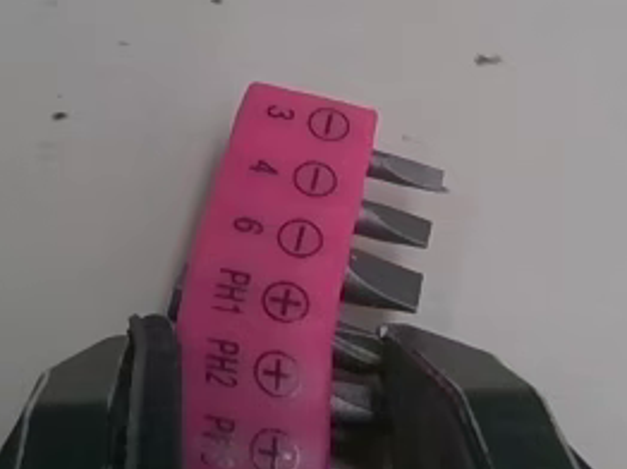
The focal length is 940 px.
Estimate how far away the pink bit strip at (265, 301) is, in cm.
9.7
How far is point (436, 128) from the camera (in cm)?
12.2
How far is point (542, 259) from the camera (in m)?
0.113
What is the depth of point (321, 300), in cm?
9.6
